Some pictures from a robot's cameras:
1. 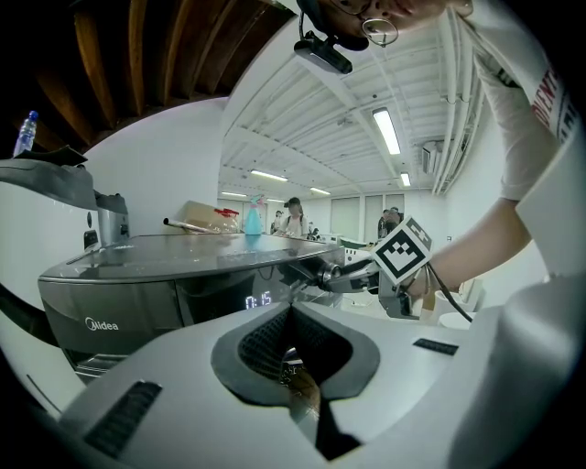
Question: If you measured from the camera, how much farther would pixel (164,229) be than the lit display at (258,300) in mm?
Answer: 909 mm

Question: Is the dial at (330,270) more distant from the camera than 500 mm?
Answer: no

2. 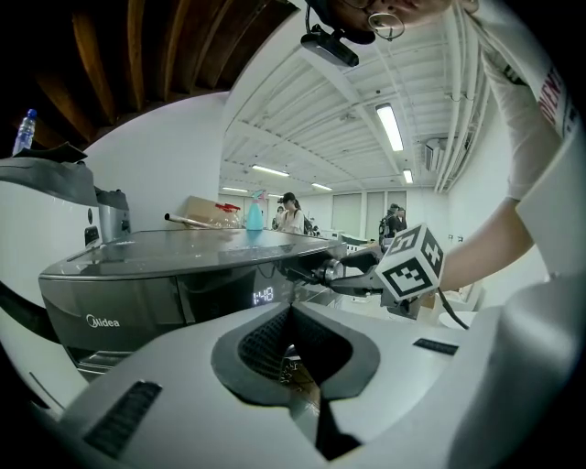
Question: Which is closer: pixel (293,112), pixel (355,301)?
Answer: pixel (293,112)

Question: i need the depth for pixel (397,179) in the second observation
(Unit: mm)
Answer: 3579 mm

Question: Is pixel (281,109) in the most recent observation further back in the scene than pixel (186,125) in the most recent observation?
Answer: yes

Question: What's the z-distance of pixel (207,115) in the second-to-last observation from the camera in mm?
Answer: 1216 mm

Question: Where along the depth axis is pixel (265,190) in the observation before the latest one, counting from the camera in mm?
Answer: 5508 mm

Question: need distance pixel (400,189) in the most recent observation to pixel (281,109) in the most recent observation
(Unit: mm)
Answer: 4444 mm

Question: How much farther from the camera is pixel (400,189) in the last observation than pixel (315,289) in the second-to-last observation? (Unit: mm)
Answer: 3569 mm

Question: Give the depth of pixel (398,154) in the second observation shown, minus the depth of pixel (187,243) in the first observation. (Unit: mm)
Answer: 2130 mm

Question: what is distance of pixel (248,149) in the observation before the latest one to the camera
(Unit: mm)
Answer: 2796 mm

